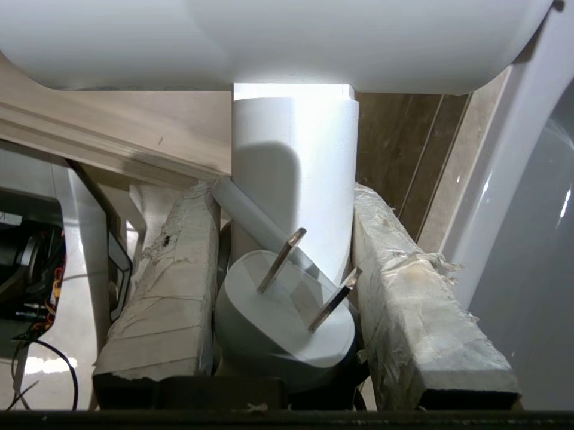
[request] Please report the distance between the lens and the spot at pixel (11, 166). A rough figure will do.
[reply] ~66 cm
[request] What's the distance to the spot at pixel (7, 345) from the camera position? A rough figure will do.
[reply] ~81 cm
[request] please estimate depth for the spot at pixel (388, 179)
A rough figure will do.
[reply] ~68 cm
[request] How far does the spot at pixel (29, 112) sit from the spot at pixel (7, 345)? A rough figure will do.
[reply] ~54 cm
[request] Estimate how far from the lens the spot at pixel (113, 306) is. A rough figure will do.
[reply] ~81 cm
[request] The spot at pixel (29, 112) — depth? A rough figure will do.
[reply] ~63 cm
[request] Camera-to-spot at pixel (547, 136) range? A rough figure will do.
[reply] ~56 cm
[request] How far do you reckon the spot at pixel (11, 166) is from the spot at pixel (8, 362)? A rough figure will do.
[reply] ~48 cm
